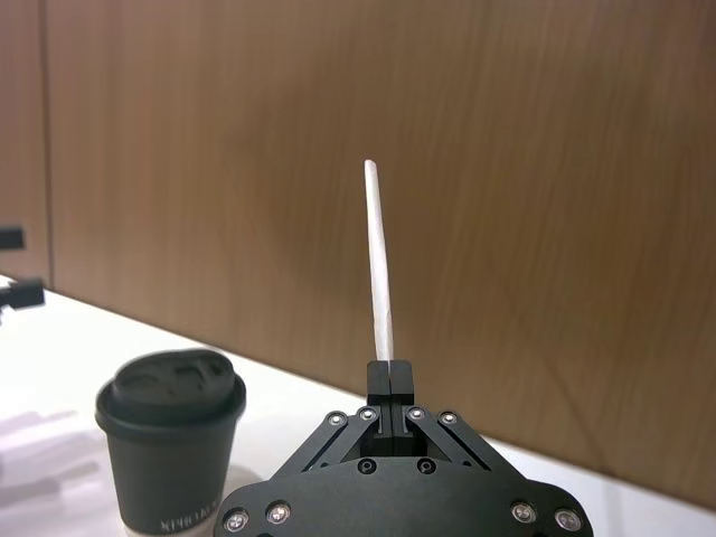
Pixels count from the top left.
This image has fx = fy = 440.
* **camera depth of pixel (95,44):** 527 millimetres
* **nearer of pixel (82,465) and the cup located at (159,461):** the cup located at (159,461)
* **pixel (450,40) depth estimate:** 382 millimetres
